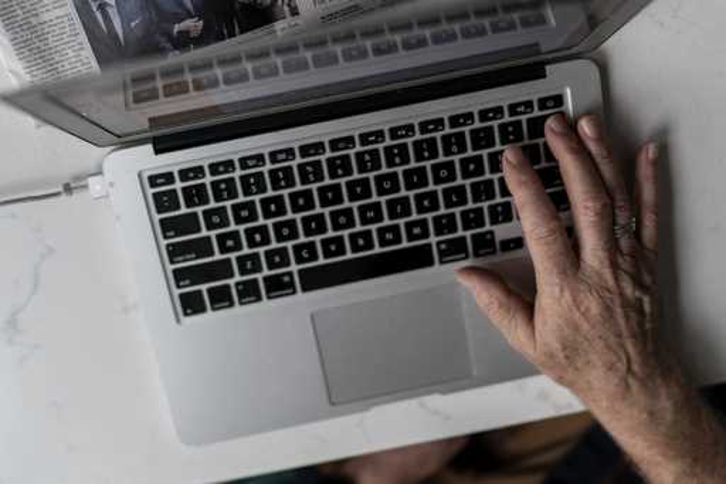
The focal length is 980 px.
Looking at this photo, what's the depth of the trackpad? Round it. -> 68cm.
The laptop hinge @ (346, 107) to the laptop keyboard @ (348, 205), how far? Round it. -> 6cm.
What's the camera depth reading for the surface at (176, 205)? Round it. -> 65cm.
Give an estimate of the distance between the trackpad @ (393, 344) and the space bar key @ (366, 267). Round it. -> 6cm.
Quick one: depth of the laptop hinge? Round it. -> 65cm.
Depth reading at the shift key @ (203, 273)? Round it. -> 66cm.
